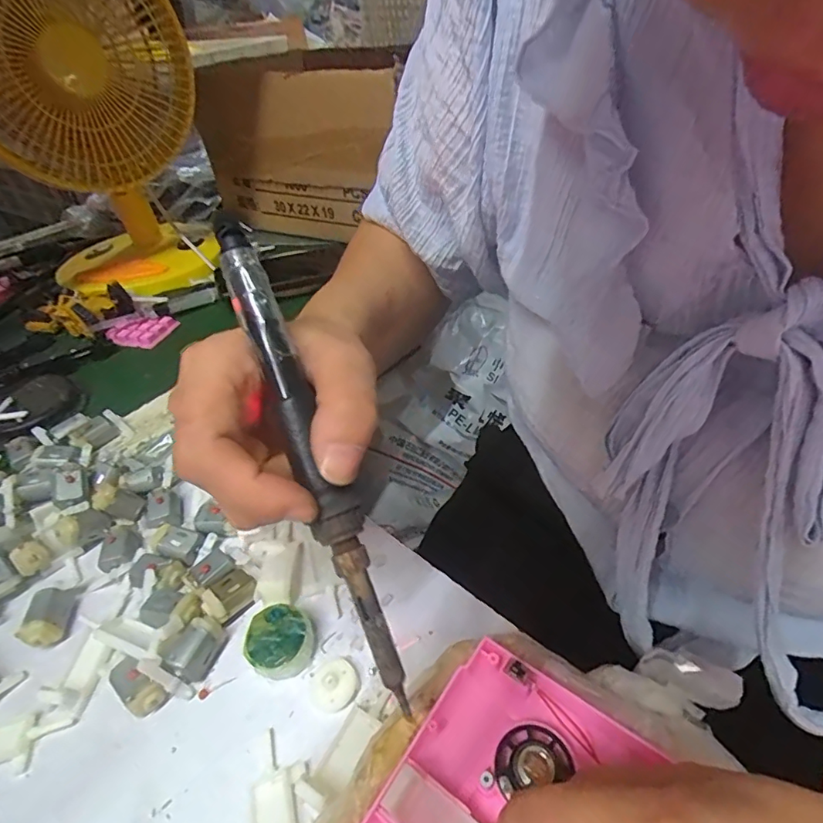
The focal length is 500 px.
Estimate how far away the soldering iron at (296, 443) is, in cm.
18.2
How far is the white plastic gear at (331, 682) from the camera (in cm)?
24.3
